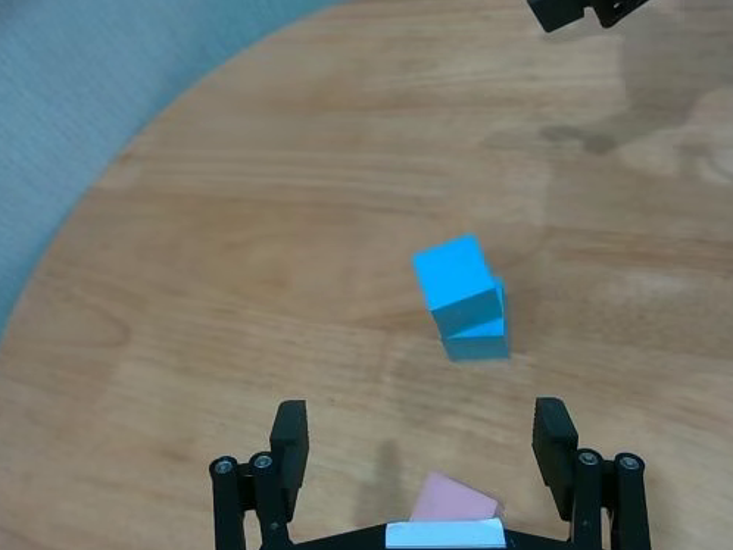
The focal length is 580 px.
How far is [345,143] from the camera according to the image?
39.2 centimetres

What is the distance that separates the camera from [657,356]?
26.7cm

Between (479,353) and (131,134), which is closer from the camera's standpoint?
(479,353)

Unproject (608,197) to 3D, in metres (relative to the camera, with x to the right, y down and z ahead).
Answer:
(0.134, -0.043, 0.313)

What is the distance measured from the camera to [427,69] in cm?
40.2

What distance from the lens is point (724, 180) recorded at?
0.976 ft

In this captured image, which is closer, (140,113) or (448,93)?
(448,93)

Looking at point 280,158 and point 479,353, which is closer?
point 479,353

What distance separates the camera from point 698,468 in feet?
0.79

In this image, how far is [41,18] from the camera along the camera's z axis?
0.38 metres

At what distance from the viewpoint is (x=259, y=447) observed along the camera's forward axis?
1.005 feet

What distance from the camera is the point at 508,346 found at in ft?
0.92

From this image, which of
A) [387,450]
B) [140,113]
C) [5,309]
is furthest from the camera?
[140,113]

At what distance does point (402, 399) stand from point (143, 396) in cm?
15.7

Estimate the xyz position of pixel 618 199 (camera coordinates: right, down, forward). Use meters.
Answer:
(0.139, -0.042, 0.311)

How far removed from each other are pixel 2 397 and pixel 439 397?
0.931 feet

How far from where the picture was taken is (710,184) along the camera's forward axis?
0.30 metres

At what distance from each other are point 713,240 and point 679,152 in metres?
0.06

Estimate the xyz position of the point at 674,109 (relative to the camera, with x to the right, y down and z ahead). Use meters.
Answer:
(0.180, -0.096, 0.327)

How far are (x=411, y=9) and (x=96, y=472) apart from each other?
0.38 m

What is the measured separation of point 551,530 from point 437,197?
189 mm

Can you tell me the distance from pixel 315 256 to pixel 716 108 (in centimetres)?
24.8

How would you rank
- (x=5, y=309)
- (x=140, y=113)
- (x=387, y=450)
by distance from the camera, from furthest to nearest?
(x=140, y=113) → (x=5, y=309) → (x=387, y=450)
